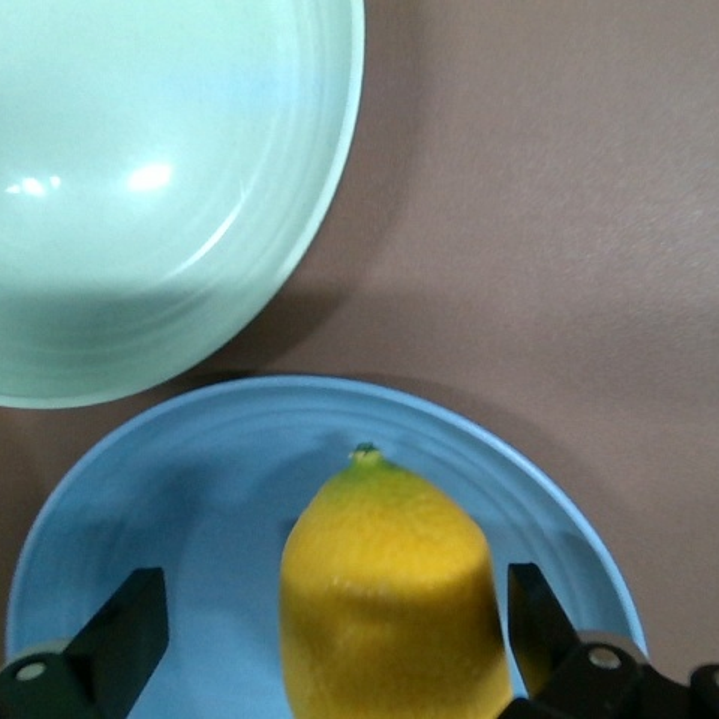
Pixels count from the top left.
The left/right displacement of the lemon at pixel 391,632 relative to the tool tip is 0.014 m right.
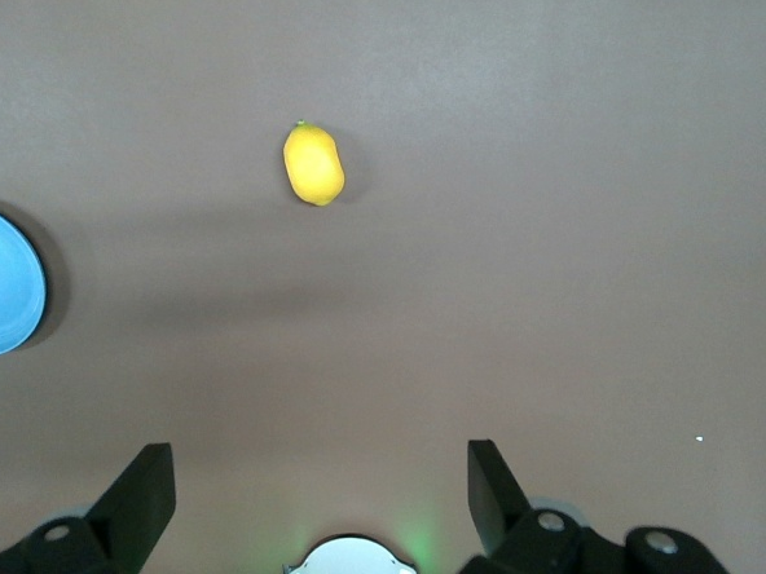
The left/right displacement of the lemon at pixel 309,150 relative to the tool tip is 0.033 m left.
